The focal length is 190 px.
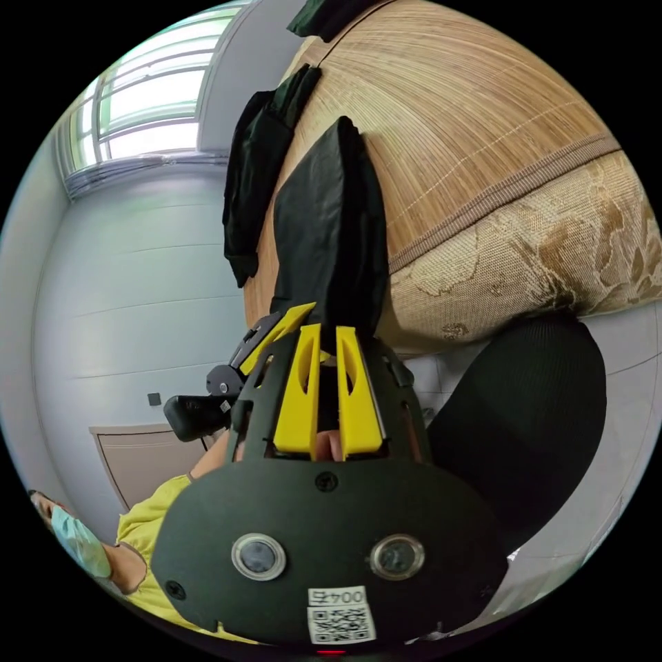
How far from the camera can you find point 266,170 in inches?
17.95

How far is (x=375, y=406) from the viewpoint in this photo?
0.072 m

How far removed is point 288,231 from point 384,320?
25.3 cm

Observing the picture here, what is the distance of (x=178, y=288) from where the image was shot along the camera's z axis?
1223mm

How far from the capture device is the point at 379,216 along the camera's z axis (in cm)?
17.4

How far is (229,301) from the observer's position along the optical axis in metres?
1.436

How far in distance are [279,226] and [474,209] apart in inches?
13.79

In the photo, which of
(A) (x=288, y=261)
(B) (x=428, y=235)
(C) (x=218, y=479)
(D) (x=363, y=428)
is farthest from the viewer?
(A) (x=288, y=261)

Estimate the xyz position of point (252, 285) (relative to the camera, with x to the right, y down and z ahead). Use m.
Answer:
(-0.373, -0.248, 0.854)

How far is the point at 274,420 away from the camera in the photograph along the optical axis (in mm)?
66

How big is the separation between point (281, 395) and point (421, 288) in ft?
0.490

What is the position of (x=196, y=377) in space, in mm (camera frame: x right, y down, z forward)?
(-1006, 304, 1220)

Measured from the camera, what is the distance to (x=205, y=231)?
137.8 cm

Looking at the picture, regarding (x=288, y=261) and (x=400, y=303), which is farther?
(x=288, y=261)

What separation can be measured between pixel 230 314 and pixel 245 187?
1.089 m

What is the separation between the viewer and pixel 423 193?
139 mm

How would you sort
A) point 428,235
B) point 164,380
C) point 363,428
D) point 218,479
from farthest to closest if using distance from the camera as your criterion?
1. point 164,380
2. point 428,235
3. point 363,428
4. point 218,479

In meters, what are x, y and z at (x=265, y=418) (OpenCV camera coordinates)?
(-0.025, 0.031, 0.067)

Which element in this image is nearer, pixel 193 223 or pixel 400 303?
pixel 400 303

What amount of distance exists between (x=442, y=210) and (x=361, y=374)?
158 mm

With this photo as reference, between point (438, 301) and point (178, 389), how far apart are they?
1.620 metres

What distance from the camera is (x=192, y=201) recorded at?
131.5 cm

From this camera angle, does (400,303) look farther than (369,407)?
Yes
